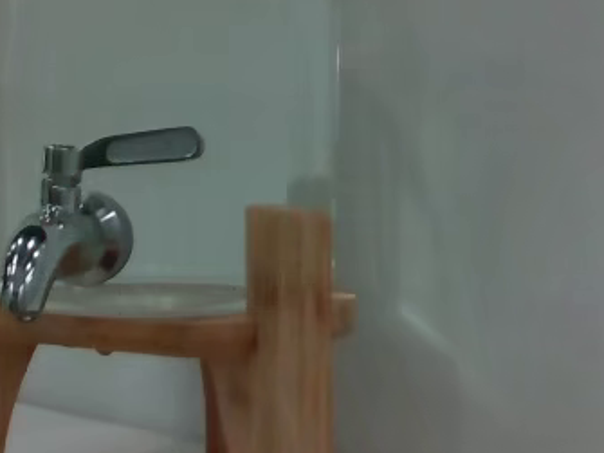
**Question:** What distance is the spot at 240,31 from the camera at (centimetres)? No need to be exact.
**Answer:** 39

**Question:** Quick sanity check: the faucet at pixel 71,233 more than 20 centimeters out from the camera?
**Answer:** Yes.

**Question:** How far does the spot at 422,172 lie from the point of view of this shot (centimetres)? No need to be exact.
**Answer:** 53

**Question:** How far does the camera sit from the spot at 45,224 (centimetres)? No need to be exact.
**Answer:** 35

